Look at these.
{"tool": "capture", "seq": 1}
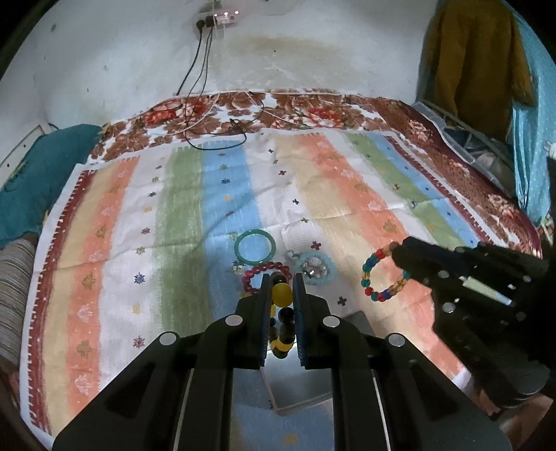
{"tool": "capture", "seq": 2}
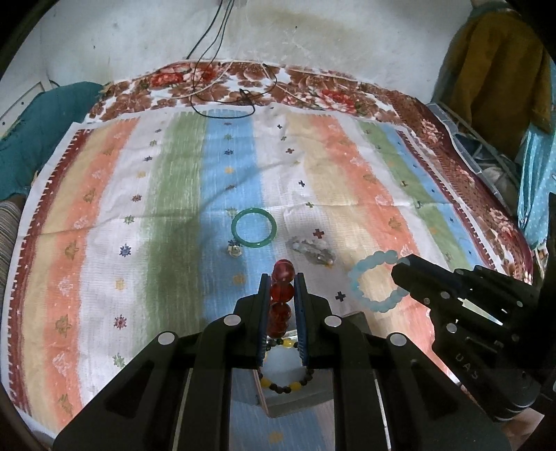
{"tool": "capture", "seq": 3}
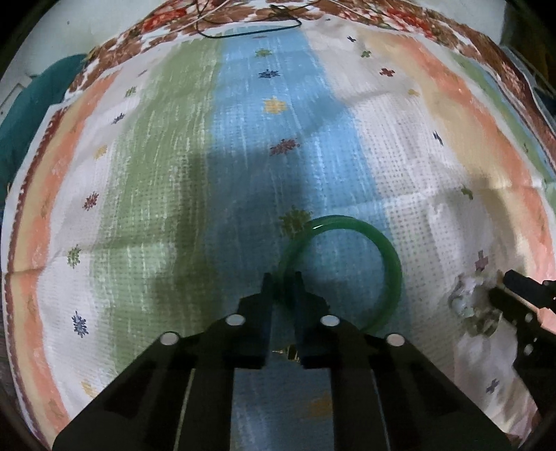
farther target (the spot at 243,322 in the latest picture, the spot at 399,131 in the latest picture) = The spot at 399,131 in the latest picture
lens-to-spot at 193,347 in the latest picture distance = 6.7 cm
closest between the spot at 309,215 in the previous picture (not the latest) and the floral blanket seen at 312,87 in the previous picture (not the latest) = The spot at 309,215 in the previous picture (not the latest)
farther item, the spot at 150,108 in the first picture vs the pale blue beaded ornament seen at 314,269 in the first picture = The spot at 150,108 in the first picture
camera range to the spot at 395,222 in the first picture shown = 45.4 cm
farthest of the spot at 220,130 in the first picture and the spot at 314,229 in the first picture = The spot at 220,130 in the first picture
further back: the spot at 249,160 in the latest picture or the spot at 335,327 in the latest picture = The spot at 249,160 in the latest picture
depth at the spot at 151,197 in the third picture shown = 13.9 cm
